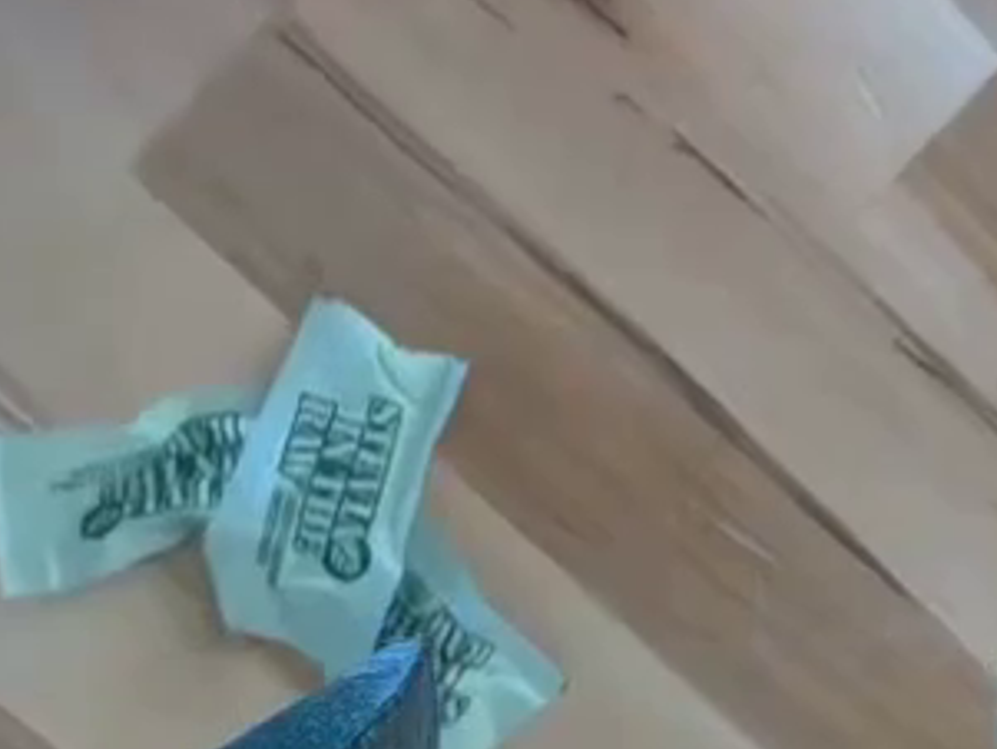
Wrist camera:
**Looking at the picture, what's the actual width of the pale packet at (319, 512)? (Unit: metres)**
0.032 metres

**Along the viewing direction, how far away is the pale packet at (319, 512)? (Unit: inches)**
7.5 inches

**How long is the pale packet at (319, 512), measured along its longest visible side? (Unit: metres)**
0.057 metres

